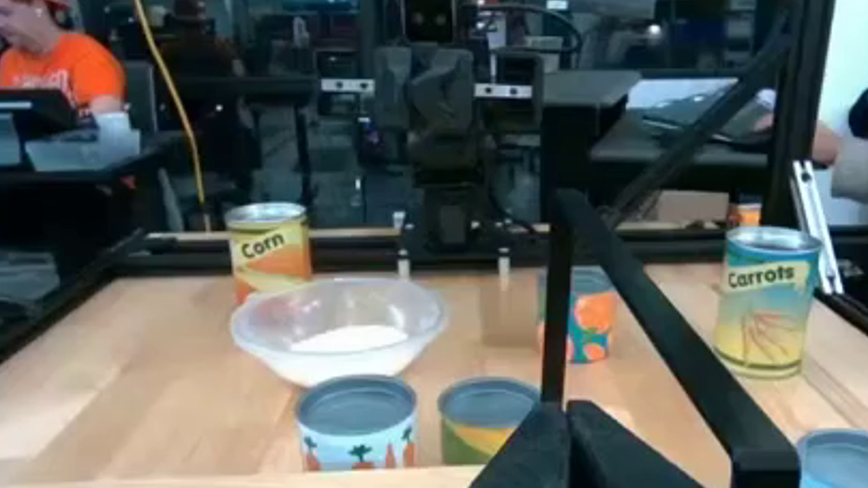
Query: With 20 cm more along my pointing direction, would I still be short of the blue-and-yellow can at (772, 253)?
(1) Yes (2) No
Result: (1) Yes
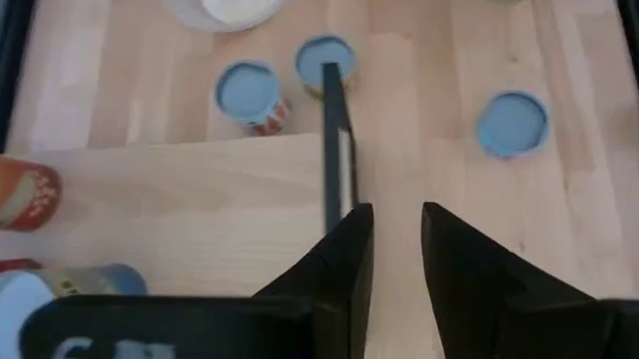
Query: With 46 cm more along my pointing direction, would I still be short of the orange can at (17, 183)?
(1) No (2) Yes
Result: (1) No
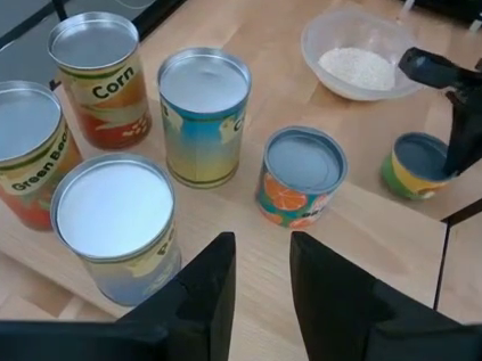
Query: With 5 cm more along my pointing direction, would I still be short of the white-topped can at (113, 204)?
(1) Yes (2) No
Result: (1) Yes
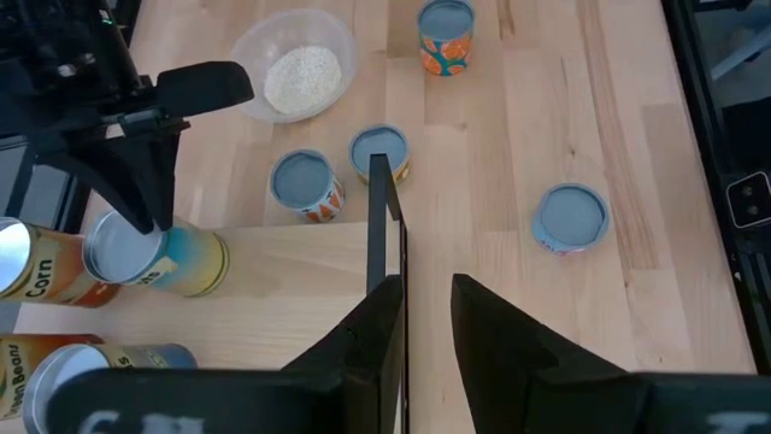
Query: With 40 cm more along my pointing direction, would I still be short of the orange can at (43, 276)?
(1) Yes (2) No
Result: (2) No
